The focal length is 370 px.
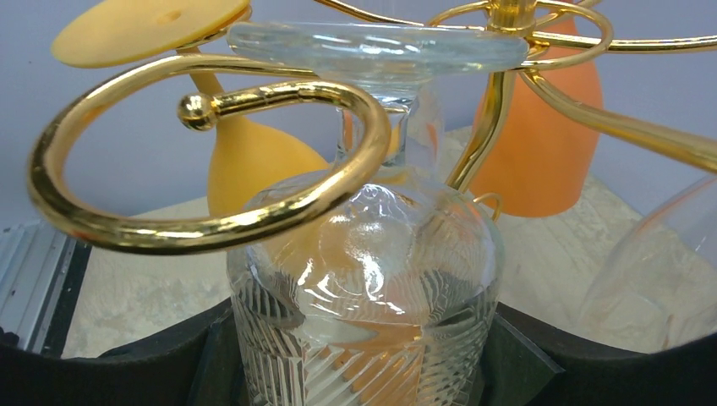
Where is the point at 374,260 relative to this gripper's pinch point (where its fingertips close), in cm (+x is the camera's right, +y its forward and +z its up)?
(0.4, -7.4, 2.6)

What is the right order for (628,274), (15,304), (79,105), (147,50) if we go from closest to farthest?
(79,105) < (147,50) < (628,274) < (15,304)

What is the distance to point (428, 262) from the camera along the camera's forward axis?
7.4 cm

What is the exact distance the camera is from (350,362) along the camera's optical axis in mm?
69

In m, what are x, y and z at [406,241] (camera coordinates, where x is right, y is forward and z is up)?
(0.008, 0.075, -0.007)

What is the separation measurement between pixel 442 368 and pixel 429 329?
1.3 centimetres

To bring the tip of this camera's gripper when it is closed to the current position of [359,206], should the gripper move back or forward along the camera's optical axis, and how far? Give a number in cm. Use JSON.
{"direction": "back", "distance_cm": 6.8}

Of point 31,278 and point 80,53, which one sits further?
point 31,278

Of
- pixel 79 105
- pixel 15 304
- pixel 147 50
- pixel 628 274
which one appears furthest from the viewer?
pixel 15 304

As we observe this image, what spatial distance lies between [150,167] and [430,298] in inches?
22.51

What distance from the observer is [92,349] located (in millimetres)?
400

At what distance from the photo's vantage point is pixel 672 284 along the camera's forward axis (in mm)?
394

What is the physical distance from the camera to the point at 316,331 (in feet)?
0.219

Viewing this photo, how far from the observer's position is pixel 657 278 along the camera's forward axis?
1.311ft

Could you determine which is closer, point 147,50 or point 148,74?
point 148,74

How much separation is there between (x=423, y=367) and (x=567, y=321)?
0.372 meters

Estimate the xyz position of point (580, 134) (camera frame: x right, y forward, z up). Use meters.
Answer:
(0.128, 0.216, 0.043)

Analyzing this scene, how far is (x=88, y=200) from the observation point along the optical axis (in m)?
0.541

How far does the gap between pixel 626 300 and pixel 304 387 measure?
43.0 cm

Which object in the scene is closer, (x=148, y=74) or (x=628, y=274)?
(x=148, y=74)

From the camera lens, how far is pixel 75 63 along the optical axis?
0.112m

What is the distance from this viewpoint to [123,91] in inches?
2.68

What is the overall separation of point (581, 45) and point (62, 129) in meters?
0.132

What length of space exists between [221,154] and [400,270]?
0.433ft

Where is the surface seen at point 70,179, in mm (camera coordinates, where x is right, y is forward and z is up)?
(-417, 513, 38)

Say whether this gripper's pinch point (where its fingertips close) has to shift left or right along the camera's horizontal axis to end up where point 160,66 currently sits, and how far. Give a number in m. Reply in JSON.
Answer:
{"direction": "left", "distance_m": 0.040}

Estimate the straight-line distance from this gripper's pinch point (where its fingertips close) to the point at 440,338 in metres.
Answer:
0.077
